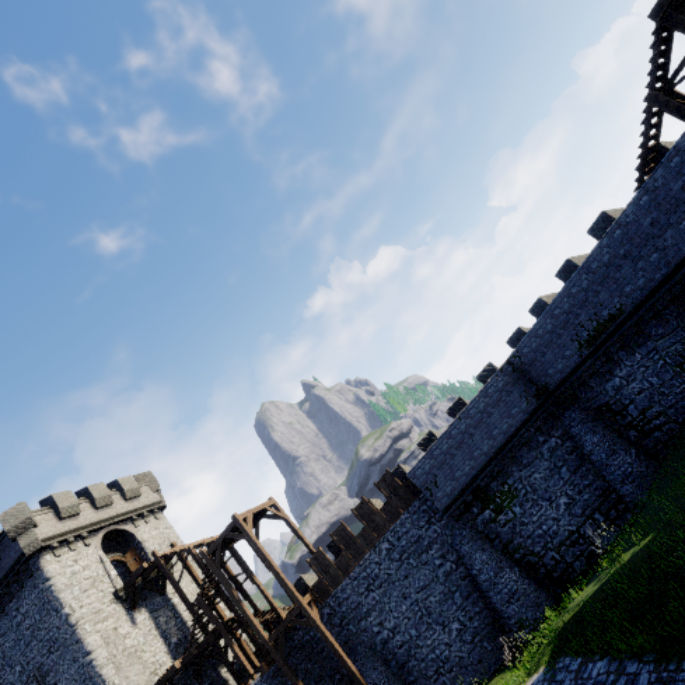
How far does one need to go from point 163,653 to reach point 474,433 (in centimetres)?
2360

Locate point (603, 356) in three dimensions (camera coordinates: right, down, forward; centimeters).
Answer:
(1138, 56, 1867)

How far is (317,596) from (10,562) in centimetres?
1891

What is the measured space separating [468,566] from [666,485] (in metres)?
10.9

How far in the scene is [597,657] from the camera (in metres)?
10.4

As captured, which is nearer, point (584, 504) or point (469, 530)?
point (584, 504)

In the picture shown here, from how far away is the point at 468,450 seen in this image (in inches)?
912

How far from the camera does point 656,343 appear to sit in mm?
17028

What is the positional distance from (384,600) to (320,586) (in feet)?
12.3

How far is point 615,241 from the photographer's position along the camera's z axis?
51.8 ft

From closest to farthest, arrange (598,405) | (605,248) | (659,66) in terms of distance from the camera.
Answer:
(659,66)
(605,248)
(598,405)

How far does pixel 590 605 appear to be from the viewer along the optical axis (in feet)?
40.9

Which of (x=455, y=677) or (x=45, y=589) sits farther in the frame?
(x=45, y=589)

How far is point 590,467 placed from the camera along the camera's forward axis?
21.3 m

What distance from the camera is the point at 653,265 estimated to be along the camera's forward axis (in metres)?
15.2

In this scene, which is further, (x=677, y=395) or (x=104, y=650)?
(x=104, y=650)

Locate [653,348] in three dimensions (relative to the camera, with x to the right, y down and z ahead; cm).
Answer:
(1264, 19, 1720)

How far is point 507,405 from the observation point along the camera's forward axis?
73.9 feet

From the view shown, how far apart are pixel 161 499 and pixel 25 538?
403 inches

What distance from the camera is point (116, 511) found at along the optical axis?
116 ft

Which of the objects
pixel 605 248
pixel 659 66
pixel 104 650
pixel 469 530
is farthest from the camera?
pixel 104 650

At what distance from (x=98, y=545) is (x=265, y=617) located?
12.6 metres

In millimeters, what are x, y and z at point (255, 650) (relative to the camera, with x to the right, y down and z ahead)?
(-5420, 19912, 31449)
